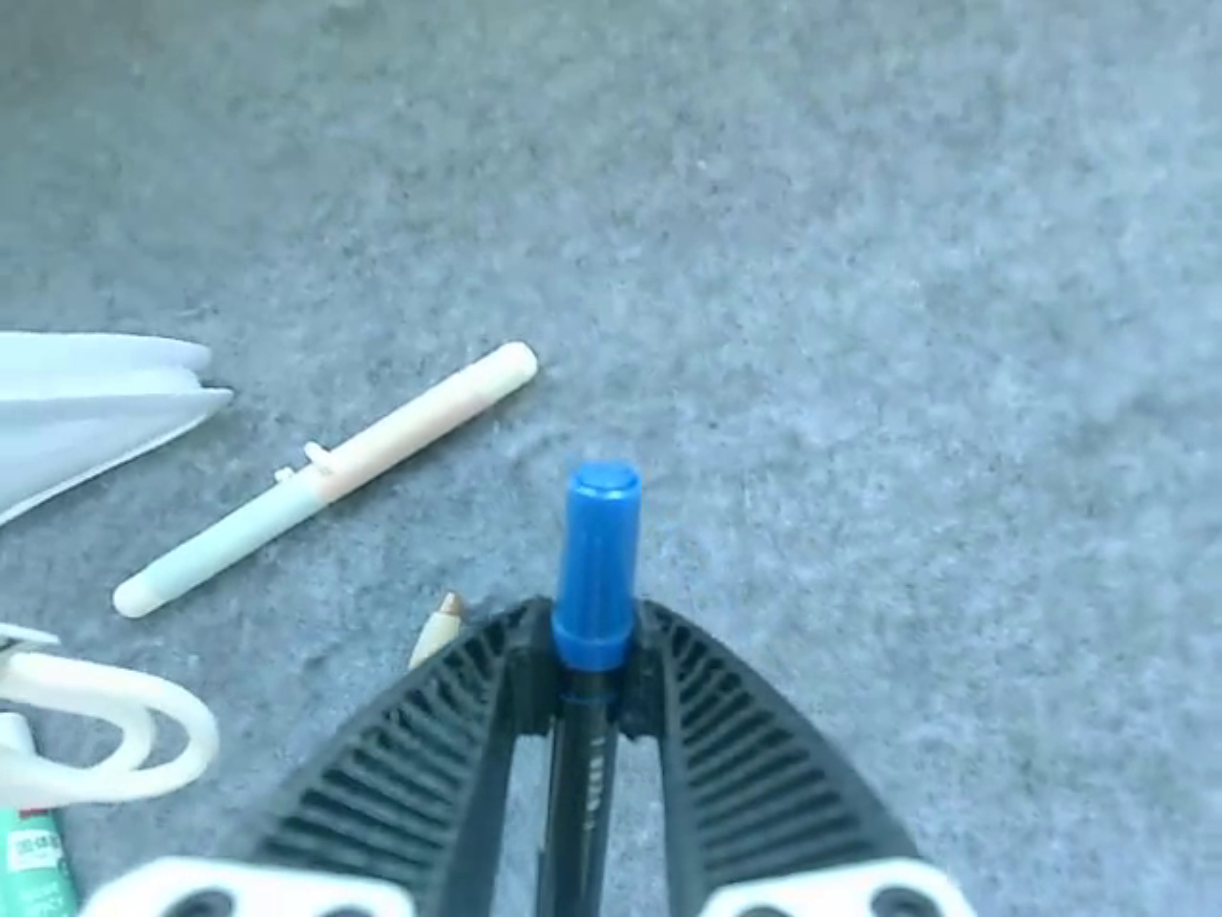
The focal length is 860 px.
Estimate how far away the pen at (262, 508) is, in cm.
25.6
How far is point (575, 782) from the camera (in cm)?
12.1
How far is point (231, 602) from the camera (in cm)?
24.7
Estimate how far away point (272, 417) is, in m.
0.261
